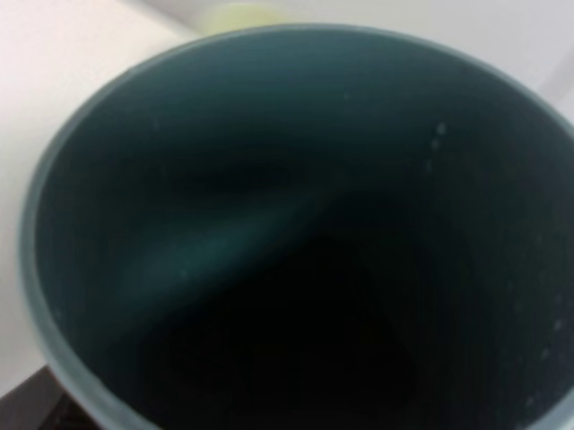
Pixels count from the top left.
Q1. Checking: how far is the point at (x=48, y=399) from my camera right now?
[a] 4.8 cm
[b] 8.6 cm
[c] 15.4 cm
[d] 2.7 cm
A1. b

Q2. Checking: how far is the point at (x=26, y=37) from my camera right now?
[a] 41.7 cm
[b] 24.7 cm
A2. a

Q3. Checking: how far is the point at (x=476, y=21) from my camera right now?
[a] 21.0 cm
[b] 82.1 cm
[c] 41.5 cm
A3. c

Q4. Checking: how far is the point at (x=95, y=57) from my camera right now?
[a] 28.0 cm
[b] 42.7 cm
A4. b

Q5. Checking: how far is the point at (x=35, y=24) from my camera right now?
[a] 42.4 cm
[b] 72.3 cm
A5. a

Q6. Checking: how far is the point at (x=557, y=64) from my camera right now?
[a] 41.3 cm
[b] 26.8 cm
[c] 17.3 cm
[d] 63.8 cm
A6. a

